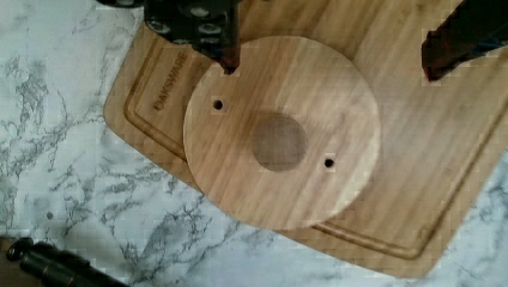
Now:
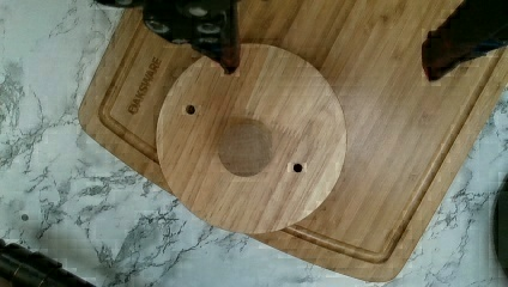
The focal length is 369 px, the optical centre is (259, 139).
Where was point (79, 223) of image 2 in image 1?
[104, 220]
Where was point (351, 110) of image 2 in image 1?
[385, 102]
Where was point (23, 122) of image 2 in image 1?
[47, 120]
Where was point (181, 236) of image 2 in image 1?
[207, 232]
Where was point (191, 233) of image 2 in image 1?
[217, 230]
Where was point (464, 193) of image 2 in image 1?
[500, 187]
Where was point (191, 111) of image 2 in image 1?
[218, 107]
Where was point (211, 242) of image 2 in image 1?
[237, 238]
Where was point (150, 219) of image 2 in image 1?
[175, 216]
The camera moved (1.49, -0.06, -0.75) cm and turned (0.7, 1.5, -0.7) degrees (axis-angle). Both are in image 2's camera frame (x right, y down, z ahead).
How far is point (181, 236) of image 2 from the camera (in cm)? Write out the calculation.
Match in image 1: (207, 232)
Lens distortion: small
Without the rotation = (207, 232) rotated by (-0.7, -1.5, 0.7) degrees = (196, 236)
Parallax in x = 196 - 181 = 15 px
Pixels from centre = 196 - 259 = -63 px
Depth = (focal length * move right - pixels from centre * move ahead) / parallax = (369 * 1.49 - (-63) * (-0.75)) / 15 = (549.81 - 47.25) / 15 = 502.56 / 15 = 33.5 cm
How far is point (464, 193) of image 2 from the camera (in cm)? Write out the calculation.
Match in image 1: (500, 187)
Lens distortion: small
Without the rotation = (500, 187) rotated by (-0.7, -1.5, 0.7) degrees = (486, 194)
Parallax in x = 486 - 464 = 22 px
Pixels from centre = 486 - 259 = 227 px
Depth = (focal length * move right - pixels from centre * move ahead) / parallax = (369 * 1.49 - 227 * (-0.75)) / 22 = (549.81 - (-170.25)) / 22 = 720.06 / 22 = 32.7 cm
